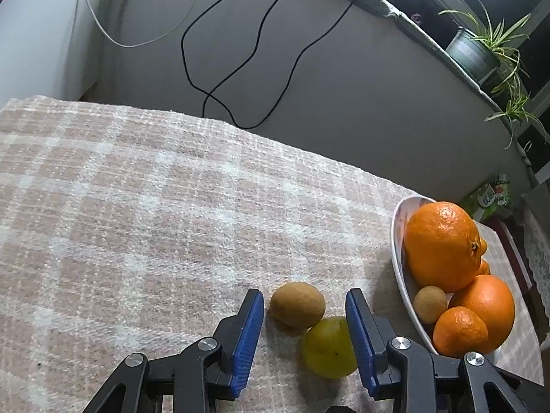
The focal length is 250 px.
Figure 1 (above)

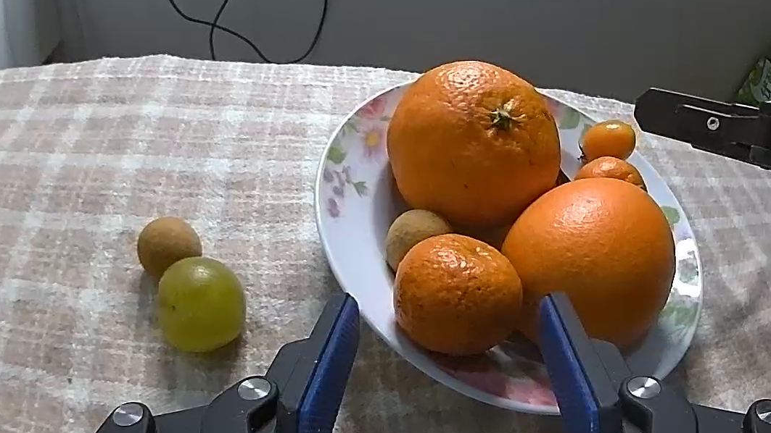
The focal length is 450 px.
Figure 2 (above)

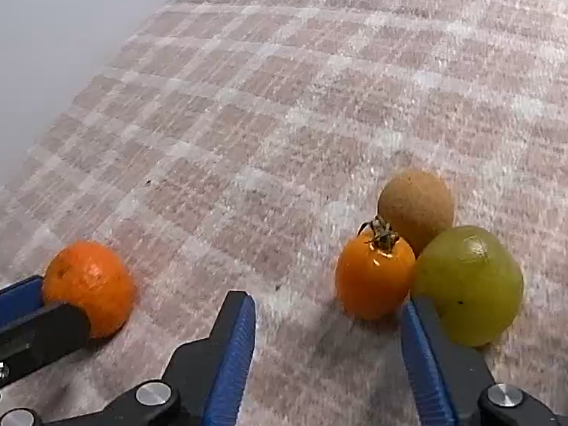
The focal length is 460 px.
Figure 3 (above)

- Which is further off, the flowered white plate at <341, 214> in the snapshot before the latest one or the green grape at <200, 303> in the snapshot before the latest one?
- the flowered white plate
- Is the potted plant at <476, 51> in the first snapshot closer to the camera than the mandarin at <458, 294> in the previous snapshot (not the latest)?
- no
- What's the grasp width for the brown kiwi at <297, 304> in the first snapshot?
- 2.8 cm
